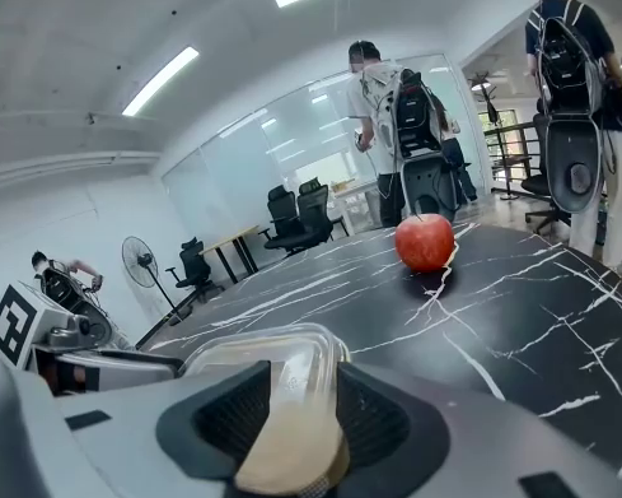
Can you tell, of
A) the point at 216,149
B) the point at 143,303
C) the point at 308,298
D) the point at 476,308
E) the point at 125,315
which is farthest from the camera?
the point at 216,149

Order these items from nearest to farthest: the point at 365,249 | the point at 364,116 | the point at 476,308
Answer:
the point at 476,308, the point at 365,249, the point at 364,116

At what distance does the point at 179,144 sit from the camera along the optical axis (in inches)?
112.94

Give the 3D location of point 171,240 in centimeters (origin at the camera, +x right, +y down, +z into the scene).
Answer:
(-261.9, -21.1, 312.5)

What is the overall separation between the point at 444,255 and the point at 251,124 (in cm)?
337.3

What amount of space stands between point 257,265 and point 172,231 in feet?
5.948

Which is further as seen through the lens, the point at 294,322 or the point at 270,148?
the point at 270,148

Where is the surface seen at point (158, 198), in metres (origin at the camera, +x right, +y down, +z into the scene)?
(-2.906, -1.038, 3.063)

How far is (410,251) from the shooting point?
0.238 meters

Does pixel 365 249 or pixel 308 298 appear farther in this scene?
pixel 365 249

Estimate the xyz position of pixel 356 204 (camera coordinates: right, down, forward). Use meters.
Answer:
(0.735, -0.719, 3.045)

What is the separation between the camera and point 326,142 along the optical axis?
2.749 metres

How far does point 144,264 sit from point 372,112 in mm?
3202

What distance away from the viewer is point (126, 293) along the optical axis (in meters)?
2.179

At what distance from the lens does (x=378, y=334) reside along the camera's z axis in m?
0.187

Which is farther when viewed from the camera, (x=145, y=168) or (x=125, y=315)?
(x=145, y=168)

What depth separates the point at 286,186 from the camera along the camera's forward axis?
299.8 centimetres

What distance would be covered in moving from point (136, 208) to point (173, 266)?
1259 millimetres

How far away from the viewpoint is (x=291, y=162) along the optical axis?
2883 mm

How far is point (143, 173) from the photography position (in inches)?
112.77

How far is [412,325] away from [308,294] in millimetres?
181

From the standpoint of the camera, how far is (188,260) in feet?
9.942

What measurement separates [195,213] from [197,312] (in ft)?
11.337
